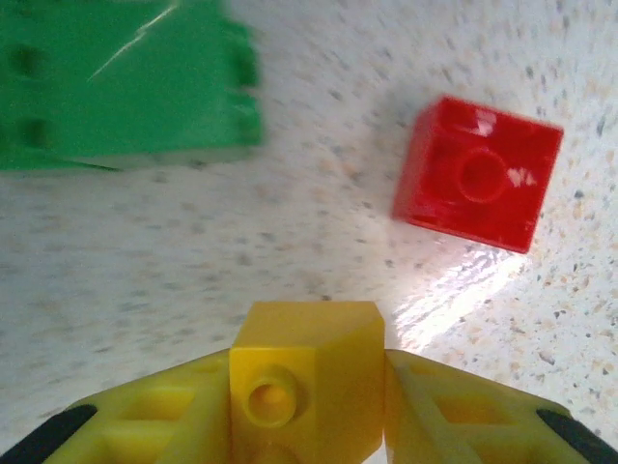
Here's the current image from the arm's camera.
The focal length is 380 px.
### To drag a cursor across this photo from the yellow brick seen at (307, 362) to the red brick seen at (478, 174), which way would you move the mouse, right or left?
right

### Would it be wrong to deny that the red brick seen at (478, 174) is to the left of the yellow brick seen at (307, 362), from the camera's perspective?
no

